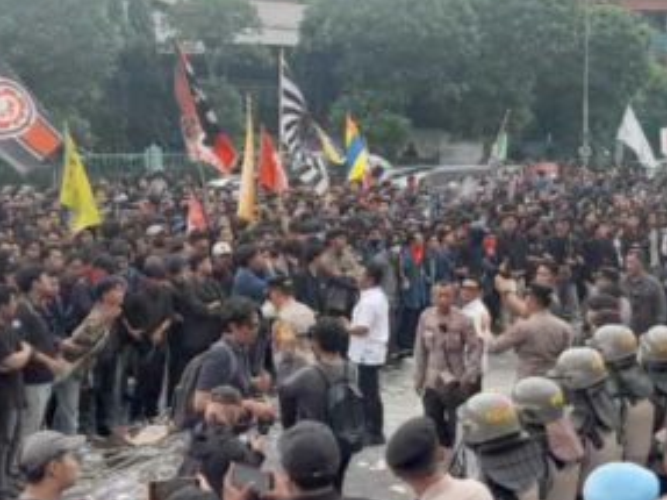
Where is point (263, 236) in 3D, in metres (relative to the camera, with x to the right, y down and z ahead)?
(-0.76, -0.15, 15.37)

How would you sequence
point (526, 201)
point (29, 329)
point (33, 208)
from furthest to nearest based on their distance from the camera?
point (526, 201) > point (33, 208) > point (29, 329)

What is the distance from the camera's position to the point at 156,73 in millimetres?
42335

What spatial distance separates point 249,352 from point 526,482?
3.62 metres

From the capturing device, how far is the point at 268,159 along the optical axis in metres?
19.3

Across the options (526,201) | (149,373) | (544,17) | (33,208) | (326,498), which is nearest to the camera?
(326,498)

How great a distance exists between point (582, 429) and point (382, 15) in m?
39.6

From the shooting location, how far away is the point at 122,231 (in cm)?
1564

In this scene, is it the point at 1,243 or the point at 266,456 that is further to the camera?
the point at 1,243

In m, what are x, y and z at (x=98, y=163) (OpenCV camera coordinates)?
(-6.33, -2.31, 37.98)

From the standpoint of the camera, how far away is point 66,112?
120 ft

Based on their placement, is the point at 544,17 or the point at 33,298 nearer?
the point at 33,298

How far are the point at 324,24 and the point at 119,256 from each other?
34.1 metres

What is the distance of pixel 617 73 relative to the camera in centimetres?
4978

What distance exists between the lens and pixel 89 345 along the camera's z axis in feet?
36.5

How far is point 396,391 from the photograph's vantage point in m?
14.7

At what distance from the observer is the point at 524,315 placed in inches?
400

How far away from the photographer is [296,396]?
771 centimetres

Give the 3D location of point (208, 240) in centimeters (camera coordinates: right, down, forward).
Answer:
(-123, -9, 1379)

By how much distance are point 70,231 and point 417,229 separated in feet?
13.8

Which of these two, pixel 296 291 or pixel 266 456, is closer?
pixel 266 456

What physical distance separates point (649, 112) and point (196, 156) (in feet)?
130

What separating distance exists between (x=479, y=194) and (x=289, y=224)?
12630 millimetres
